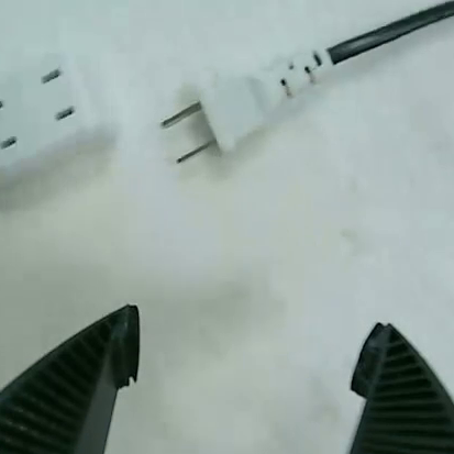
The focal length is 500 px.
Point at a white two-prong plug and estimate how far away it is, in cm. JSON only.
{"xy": [237, 104], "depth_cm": 16.2}
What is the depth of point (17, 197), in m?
0.188
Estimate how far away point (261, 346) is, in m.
0.174
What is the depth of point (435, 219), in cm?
15.4
